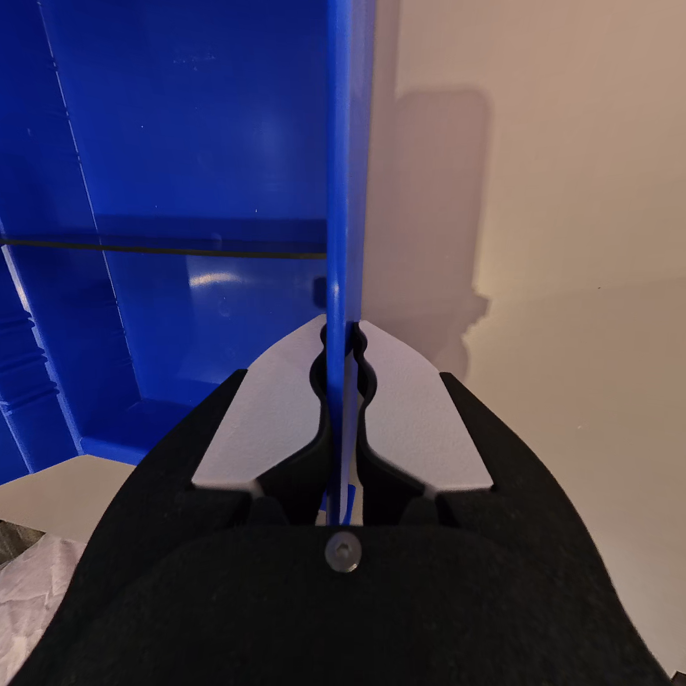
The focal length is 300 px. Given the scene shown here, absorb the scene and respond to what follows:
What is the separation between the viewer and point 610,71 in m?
0.122

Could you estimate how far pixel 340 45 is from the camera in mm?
68

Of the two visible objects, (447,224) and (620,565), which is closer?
(447,224)

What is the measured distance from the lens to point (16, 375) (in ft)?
0.584

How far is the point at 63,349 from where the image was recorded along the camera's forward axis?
19.6 centimetres

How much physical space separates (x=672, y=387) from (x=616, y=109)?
0.139 m

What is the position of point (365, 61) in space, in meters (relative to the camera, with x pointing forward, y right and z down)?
(0.103, 0.008, -0.097)

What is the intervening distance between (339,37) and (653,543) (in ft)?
0.999

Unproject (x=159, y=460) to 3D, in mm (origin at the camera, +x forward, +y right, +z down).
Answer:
(66, -41, 26)

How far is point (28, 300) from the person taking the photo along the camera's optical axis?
0.177 m

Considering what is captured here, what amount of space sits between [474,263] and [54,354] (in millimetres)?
263

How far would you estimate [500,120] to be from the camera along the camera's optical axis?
0.136 m

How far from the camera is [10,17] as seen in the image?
155 mm

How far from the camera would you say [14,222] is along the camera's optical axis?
168mm

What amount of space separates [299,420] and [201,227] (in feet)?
0.520

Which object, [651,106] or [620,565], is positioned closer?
[651,106]

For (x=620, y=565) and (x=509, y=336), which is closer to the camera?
(x=509, y=336)
